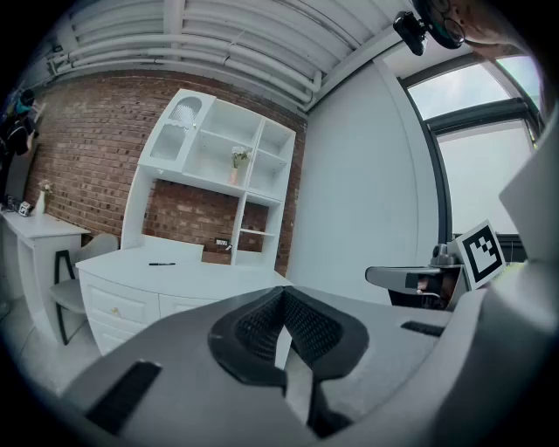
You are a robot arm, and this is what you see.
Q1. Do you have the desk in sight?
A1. Yes.

